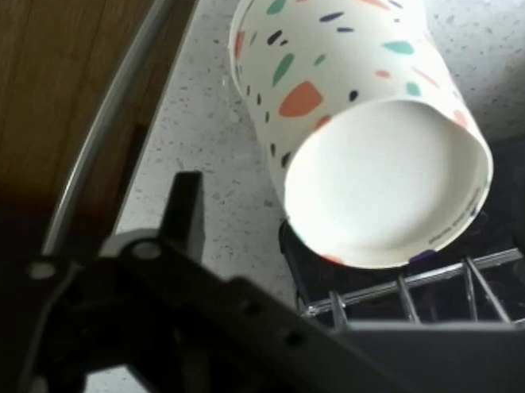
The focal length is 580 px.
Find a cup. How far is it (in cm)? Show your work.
Pixel: (373, 146)
Edges: (261, 149), (445, 65)
Size in the image = sqrt((445 - 261)^2 + (149 - 65)^2) = 202 px
Actual size: about 6.2 cm
Distance = focal length * actual size / size in the image = 580 * 6.2 / 202 = 17.8 cm
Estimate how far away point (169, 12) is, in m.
0.34
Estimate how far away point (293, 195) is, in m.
0.17
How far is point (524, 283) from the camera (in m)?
0.23
